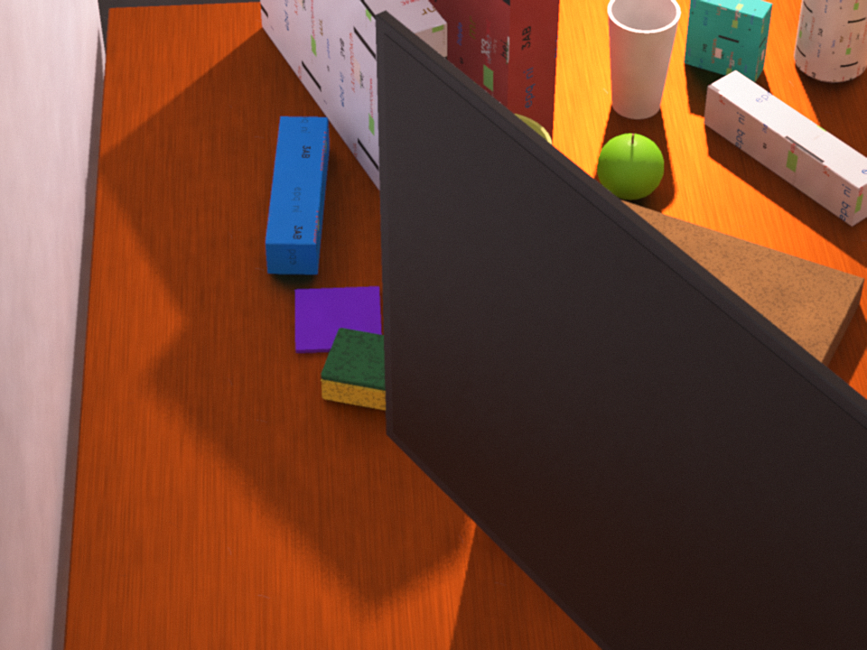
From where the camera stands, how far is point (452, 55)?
75.59 inches

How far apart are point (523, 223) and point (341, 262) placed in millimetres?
643

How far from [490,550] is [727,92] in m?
0.553

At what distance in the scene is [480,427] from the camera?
1.400 m

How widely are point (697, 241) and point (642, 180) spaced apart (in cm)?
8.6

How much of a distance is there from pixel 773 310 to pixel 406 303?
1.561 feet

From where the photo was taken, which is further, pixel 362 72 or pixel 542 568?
pixel 362 72

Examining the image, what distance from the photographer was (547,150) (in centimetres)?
117.7

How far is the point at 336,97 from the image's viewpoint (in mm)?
1953

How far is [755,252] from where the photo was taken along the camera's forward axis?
1823 millimetres

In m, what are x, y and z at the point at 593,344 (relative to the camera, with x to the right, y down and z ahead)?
(0.093, 0.011, 1.226)

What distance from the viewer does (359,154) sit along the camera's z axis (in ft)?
6.378

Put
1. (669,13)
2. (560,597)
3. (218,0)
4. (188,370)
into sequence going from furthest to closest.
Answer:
(218,0)
(669,13)
(188,370)
(560,597)

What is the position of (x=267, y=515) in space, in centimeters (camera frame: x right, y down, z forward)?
(-13.0, 15.0, 165.7)

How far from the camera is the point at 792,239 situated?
1879 millimetres

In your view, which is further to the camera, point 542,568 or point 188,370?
point 188,370

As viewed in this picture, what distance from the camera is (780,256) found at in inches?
71.63

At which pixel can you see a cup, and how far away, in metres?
[640,53], 1.932 metres
